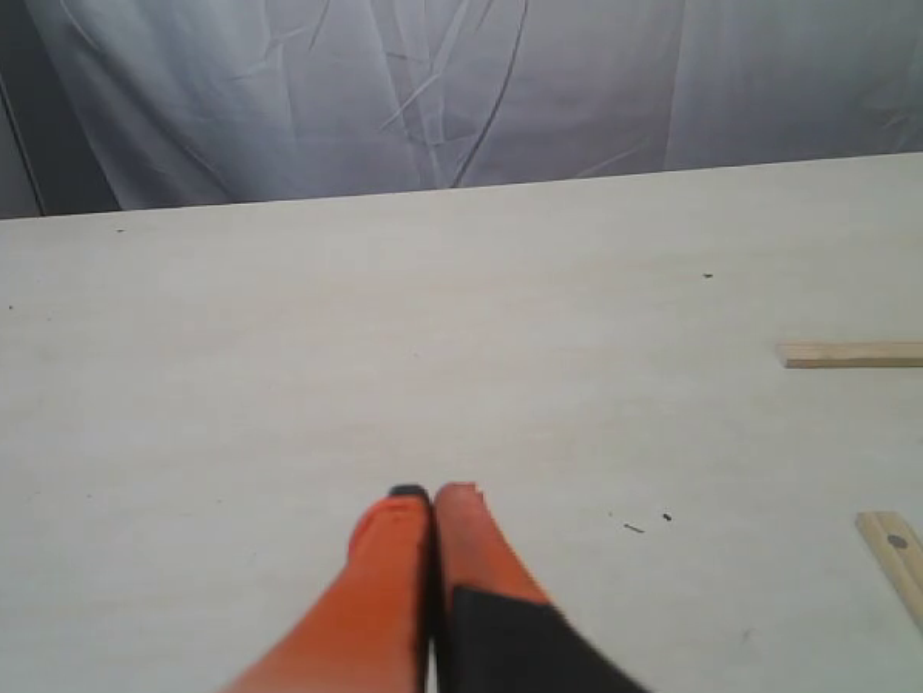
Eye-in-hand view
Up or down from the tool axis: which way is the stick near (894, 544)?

In the tool frame, the vertical direction toward the stick near (894, 544) is down.

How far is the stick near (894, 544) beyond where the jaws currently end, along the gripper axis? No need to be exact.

Close to 18 cm.

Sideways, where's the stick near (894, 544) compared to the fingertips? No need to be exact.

20 cm right to line up with the stick near (894, 544).

